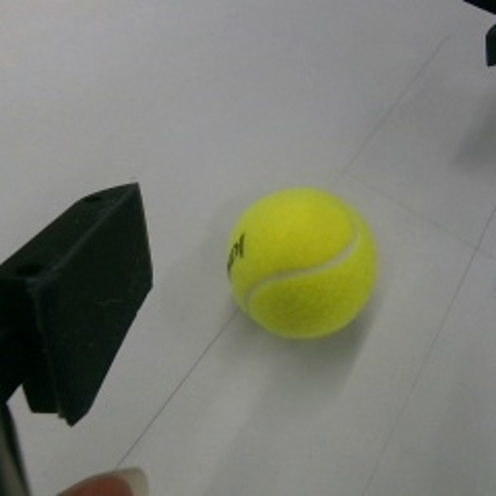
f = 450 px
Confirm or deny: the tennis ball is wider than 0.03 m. yes
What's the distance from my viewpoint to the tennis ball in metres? 0.171 m
